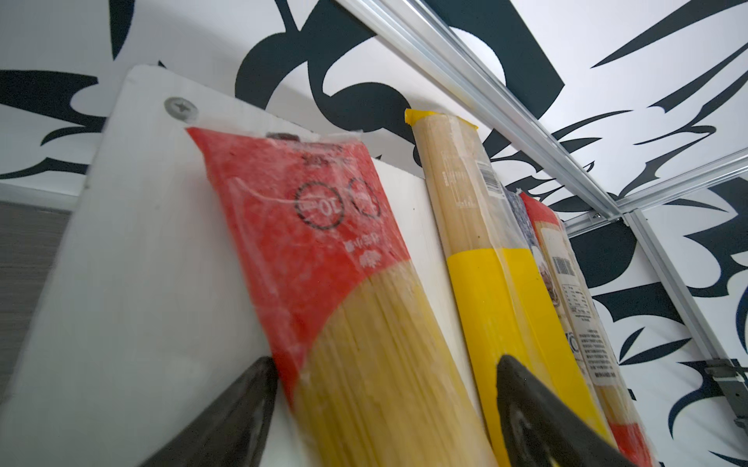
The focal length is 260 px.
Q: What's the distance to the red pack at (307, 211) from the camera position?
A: 10.5 cm, roughly.
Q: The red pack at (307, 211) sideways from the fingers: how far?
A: 3.0 cm left, more or less.
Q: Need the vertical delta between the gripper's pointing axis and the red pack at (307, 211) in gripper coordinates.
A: 4.5 cm up in the tool frame.
